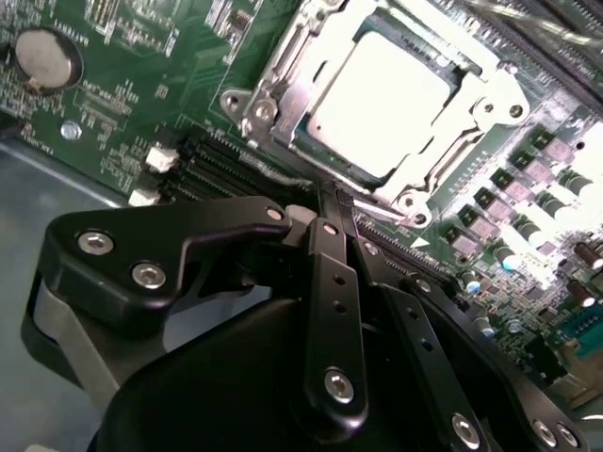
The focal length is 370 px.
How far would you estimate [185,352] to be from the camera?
0.220ft

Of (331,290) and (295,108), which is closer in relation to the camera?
(331,290)

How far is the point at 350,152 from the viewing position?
0.146 meters

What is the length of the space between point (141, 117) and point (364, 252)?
10.4cm

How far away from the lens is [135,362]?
0.067 m

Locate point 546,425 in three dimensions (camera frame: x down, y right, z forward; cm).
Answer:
(4.5, 5.4, 8.1)

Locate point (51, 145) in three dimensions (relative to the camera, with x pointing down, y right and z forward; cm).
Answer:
(-3.3, -10.6, 15.8)

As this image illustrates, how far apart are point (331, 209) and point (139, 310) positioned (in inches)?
3.29

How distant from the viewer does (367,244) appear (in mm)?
130

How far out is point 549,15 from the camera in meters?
0.126

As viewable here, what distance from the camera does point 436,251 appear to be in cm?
17.5

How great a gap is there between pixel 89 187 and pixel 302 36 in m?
0.110

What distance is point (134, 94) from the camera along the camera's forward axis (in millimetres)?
146

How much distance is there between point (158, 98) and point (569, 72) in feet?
0.506

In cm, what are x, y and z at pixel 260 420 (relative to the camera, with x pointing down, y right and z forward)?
(3.3, -0.7, 6.1)

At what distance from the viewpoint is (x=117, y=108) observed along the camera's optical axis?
0.149m

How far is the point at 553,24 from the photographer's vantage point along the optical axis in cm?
12.7

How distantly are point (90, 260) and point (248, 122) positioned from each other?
0.092 m

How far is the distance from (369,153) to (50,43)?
4.88 inches

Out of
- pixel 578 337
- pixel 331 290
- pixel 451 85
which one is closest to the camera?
pixel 331 290

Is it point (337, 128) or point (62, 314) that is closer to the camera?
point (62, 314)

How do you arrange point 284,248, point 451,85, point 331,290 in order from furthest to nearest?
point 451,85 → point 284,248 → point 331,290

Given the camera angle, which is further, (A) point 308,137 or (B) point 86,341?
(A) point 308,137
